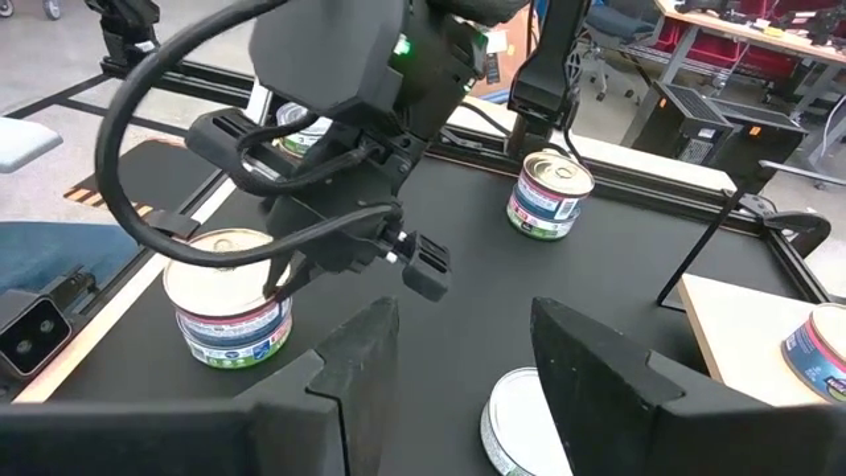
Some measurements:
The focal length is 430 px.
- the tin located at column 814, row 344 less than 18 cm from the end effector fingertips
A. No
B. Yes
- A
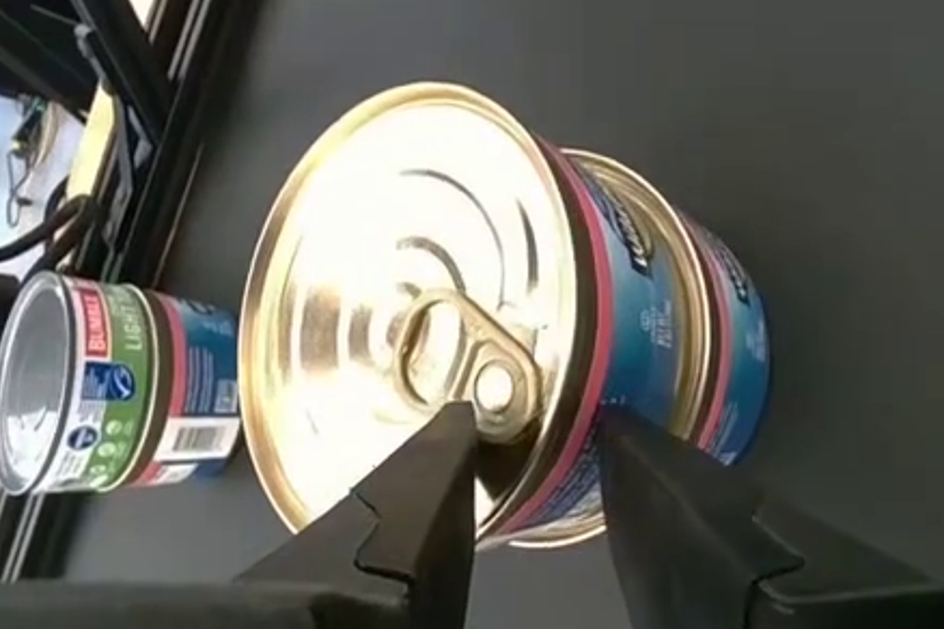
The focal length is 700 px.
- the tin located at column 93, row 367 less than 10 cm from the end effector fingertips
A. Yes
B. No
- B
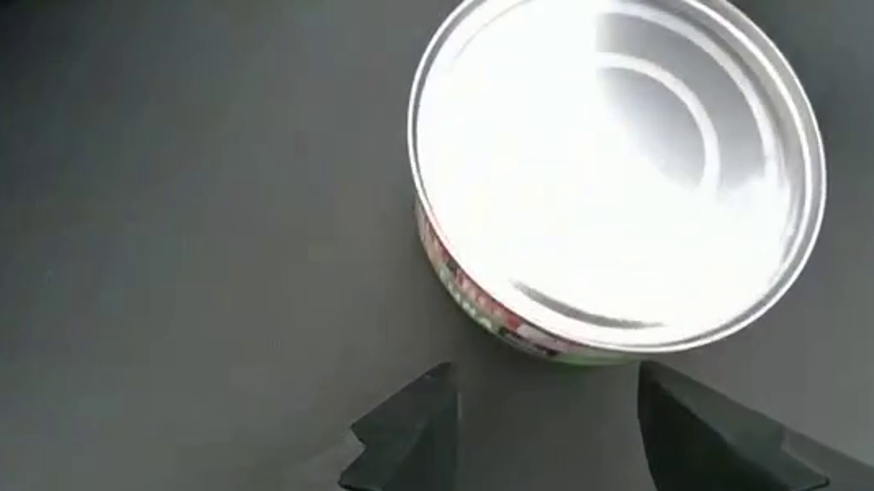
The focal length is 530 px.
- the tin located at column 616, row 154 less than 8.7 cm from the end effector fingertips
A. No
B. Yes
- B
